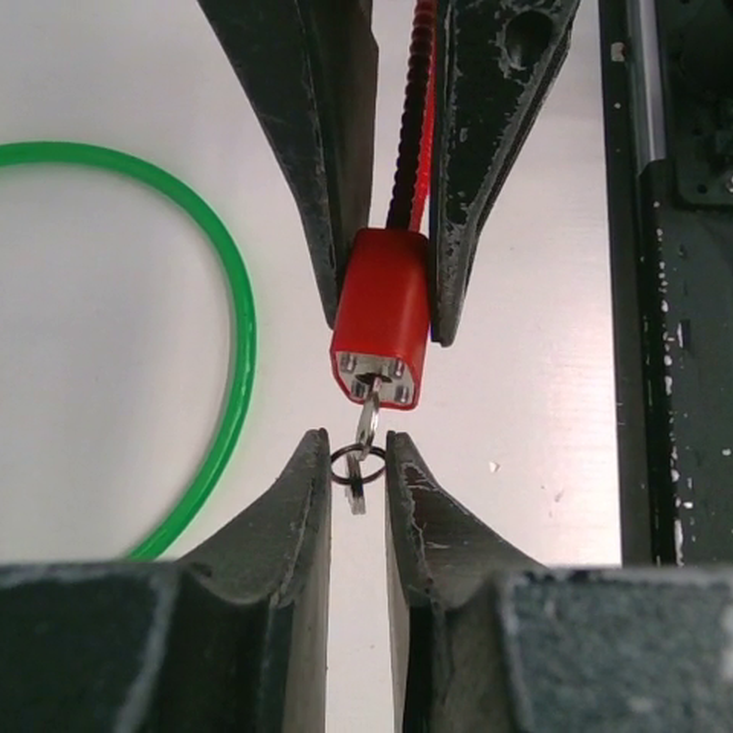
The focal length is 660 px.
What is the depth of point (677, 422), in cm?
37.4
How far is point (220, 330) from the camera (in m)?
0.391
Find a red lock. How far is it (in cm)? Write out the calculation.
Position in the image: (384, 312)
Edge pixels: (373, 381), (397, 229)
Apparent span = √((397 − 373)² + (381 − 229)²) = 154 px
Actual span ≈ 3.3 cm
Depth = focal length × actual span / apparent span = 660 × 3.3 / 154 = 14.1 cm
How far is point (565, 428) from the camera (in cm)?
37.7
